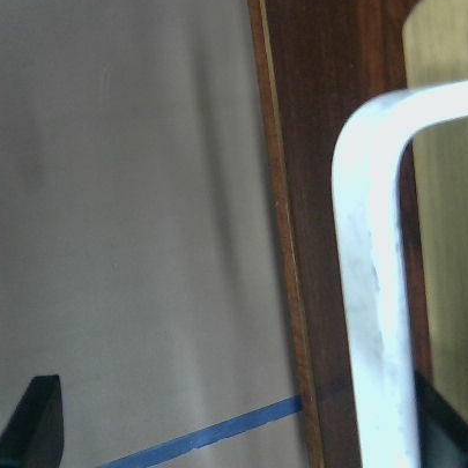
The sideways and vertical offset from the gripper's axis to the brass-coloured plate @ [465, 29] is 6.6 cm to the right and 10.3 cm up.
